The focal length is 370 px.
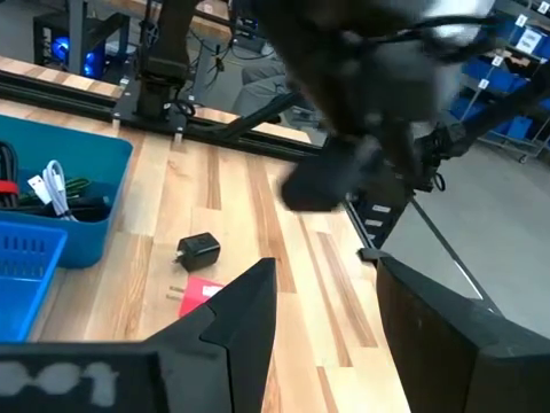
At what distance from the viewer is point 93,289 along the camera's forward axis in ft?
1.248

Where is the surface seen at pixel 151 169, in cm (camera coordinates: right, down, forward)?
(-19.3, -5.9, 59.8)

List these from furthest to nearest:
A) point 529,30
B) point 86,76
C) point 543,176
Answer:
point 543,176 > point 529,30 > point 86,76

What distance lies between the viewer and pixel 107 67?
9.395 feet

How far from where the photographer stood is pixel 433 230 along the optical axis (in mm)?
2732

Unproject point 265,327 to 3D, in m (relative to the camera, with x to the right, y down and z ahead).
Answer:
(-0.002, 0.027, 0.084)

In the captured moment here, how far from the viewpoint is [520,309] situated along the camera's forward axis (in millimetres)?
2205

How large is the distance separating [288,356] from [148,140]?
46.4 centimetres

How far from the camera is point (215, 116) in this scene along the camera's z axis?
0.840m

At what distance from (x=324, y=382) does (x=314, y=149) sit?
0.574 meters

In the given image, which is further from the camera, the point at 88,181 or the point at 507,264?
the point at 507,264

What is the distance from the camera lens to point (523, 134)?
205.14 inches

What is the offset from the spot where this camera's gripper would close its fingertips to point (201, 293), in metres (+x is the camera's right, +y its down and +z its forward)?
(-0.090, 0.066, 0.266)

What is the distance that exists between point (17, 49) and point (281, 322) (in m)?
3.470

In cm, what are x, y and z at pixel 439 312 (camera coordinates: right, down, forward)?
(3.2, 2.0, 6.9)

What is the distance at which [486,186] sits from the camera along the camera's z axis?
13.117 feet

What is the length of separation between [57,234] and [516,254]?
326.8 centimetres

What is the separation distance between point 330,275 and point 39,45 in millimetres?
2509

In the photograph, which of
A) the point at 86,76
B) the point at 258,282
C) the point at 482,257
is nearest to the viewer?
the point at 258,282

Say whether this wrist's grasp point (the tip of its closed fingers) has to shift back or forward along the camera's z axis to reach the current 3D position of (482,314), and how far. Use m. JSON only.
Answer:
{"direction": "back", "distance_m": 0.041}

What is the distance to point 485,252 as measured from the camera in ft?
8.767

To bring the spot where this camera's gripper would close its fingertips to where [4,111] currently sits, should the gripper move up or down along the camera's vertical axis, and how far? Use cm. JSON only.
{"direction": "up", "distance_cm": 16.7}

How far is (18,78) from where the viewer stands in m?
0.667

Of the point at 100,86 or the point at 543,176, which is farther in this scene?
the point at 543,176

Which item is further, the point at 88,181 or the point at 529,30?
the point at 529,30

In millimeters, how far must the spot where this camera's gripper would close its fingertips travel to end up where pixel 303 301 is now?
360

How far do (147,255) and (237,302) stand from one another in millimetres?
395
